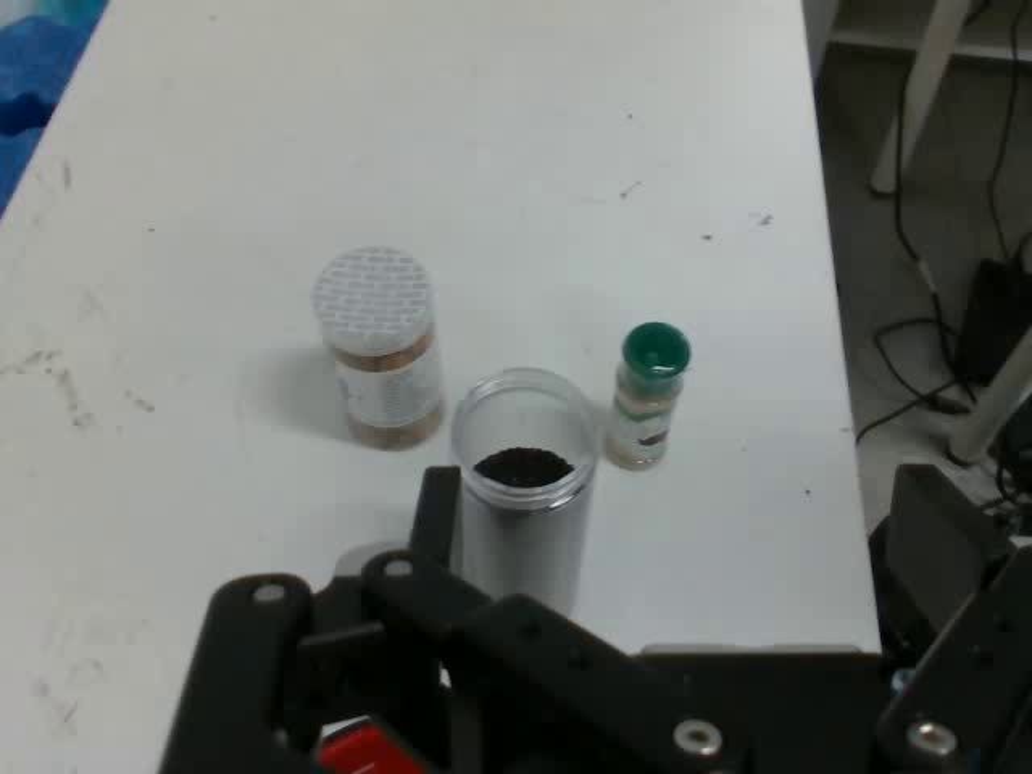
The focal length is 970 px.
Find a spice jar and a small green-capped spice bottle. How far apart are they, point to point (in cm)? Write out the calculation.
Spice jar: at (371, 297), depth ~ 52.0 cm
Small green-capped spice bottle: at (657, 350), depth ~ 52.3 cm
Difference across the image ~ 15.5 cm
Depth difference = 52.3 - 52.0 = 0.3 cm
Straight-line distance = sqrt(difference across the image**2 + depth difference**2) = sqrt(15.5**2 + 0.3**2) = 15.5 cm
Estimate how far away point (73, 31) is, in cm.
95.5
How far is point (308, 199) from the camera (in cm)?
72.1
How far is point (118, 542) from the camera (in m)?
0.57
